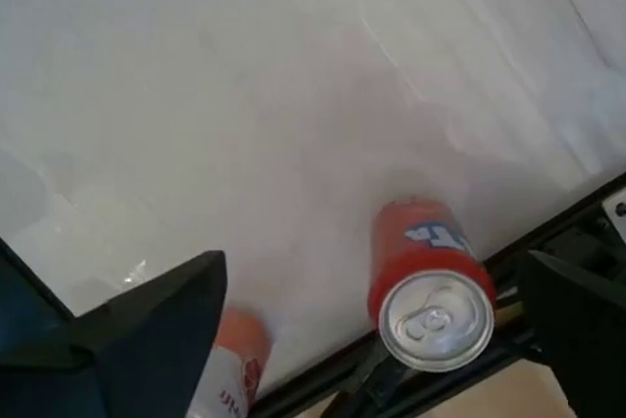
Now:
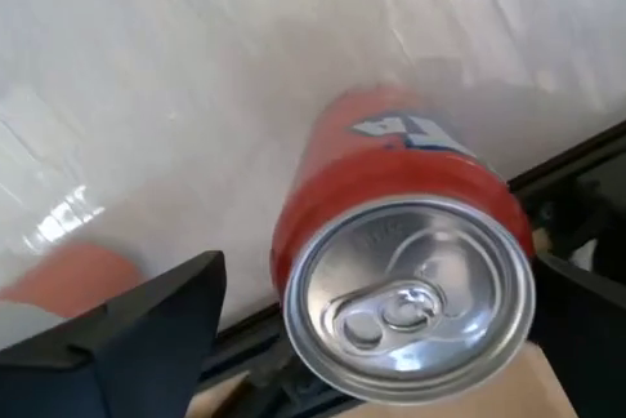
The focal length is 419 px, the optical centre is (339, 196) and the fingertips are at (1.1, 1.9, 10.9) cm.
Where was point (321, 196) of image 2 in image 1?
[391, 274]
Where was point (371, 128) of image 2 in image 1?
[413, 235]
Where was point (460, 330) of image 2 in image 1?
[460, 333]
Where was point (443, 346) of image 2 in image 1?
[452, 341]
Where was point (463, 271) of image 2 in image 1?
[460, 303]
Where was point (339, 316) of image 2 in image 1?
[404, 326]
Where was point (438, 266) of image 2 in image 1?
[448, 301]
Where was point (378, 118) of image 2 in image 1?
[416, 227]
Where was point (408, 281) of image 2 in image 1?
[435, 308]
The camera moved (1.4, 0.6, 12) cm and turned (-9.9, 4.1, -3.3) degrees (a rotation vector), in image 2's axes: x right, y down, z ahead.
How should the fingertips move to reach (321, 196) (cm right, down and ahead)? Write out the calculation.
In image 1: (391, 274)
Lens distortion: small
With the camera's turn undone = (391, 274) rotated by (9.9, -4.1, 3.3) degrees = (358, 202)
Shift in x = 358 - 321 = 37 px
Pixels from centre = 358 - 339 = 19 px
Depth = (focal length · move right - pixels from centre · move ahead) / shift = (419 · 1.4 - 19 · 12) / 37 = (586.6 - 228) / 37 = 358.6 / 37 = 9.7 cm
Right of the camera = (x - centre x) · depth / focal length = (321 - 339) · 9.7 / 419 = -0.4 cm
Down from the camera = (y - centre y) · depth / focal length = (196 - 196) · 9.7 / 419 = 0.0 cm
Offset = (right, down, depth) - fingertips = (-0.4, 0.0, 9.7) - (1.1, 1.9, 10.9) = (-1.5, -1.9, -1.2) cm
Between the fingers? no
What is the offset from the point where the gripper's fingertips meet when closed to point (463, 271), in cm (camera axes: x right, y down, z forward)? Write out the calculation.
In image 1: (460, 303)
Lens distortion: small
With the camera's turn undone = (460, 303) rotated by (9.9, -4.1, 3.3) degrees = (421, 233)
Shift in x = 421 - 463 = -42 px
Pixels from centre = 421 - 339 = 82 px
Depth = (focal length · move right - pixels from centre · move ahead) / shift = (419 · 1.4 - 82 · 12) / (-42) = (586.6 - 984) / (-42) = -397.4 / (-42) = 9.5 cm
Right of the camera = (x - centre x) · depth / focal length = (463 - 339) · 9.5 / 419 = 2.8 cm
Down from the camera = (y - centre y) · depth / focal length = (271 - 196) · 9.5 / 419 = 1.7 cm
Offset = (right, down, depth) - fingertips = (2.8, 1.7, 9.5) - (1.1, 1.9, 10.9) = (1.7, -0.2, -1.4) cm
Between the fingers? yes
